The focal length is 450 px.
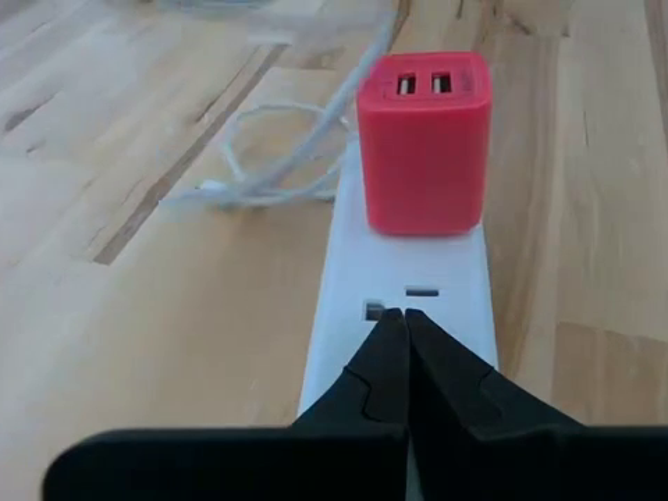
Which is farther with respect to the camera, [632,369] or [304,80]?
[304,80]

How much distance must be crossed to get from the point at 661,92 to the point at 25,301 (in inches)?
11.97

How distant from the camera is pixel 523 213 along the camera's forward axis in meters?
0.18

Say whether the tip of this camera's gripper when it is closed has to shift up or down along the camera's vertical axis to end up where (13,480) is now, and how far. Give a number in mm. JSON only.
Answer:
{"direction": "down", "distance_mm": 43}

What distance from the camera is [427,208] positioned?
119 millimetres

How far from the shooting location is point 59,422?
0.453 feet

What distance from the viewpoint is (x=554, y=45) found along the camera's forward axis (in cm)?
26.1

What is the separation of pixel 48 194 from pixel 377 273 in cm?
18.0

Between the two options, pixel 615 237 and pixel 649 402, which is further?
pixel 615 237

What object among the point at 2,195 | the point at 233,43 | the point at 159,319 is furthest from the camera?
the point at 233,43

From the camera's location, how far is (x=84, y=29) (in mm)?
360

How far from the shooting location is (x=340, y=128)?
0.23 metres

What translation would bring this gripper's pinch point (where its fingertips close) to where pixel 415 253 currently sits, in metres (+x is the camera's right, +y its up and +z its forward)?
(0.005, 0.019, 0.015)

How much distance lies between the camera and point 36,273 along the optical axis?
0.600 ft

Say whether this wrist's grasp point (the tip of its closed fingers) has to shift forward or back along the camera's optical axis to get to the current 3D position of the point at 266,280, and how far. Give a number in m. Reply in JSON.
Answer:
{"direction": "forward", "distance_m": 0.061}

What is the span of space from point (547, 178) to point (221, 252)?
14.2 centimetres

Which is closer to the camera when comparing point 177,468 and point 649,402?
point 177,468

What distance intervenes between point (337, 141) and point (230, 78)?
0.329 ft

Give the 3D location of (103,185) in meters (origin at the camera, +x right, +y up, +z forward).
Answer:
(-0.109, 0.031, 0.221)

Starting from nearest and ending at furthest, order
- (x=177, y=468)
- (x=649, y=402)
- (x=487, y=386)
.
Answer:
1. (x=177, y=468)
2. (x=487, y=386)
3. (x=649, y=402)

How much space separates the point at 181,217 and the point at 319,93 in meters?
0.11

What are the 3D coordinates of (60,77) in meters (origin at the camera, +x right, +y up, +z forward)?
(-0.181, 0.115, 0.309)

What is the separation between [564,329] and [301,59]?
229 millimetres

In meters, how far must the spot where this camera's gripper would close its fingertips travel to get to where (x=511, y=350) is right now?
0.05

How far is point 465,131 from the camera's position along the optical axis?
0.10 meters

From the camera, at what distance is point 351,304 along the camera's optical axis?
0.12 meters

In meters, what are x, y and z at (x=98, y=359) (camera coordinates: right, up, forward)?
(-0.078, -0.036, 0.153)
